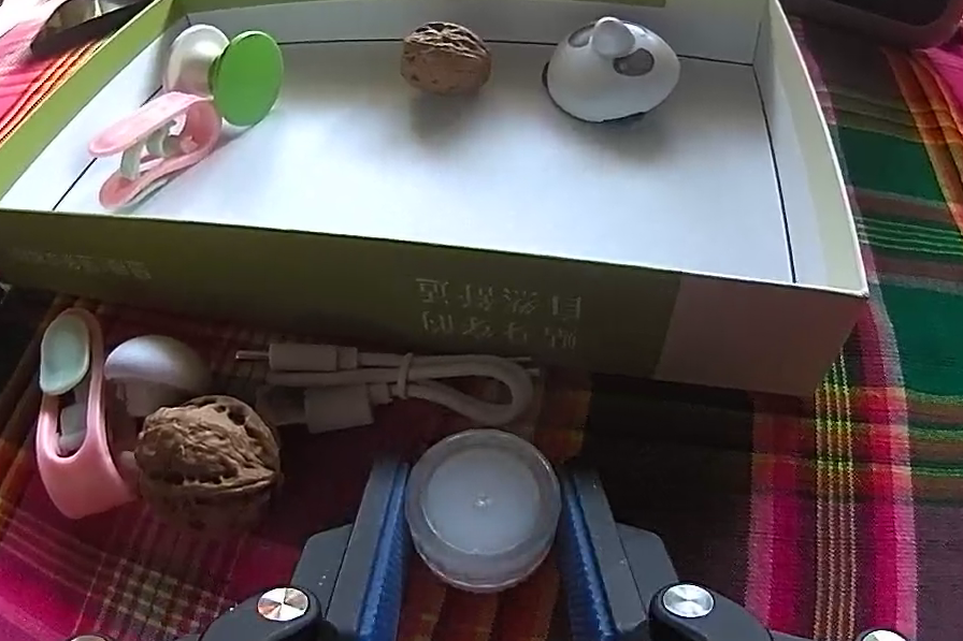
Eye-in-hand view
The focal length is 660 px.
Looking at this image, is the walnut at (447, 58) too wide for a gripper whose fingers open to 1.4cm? yep
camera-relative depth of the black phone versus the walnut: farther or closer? farther
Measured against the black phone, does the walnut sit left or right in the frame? right
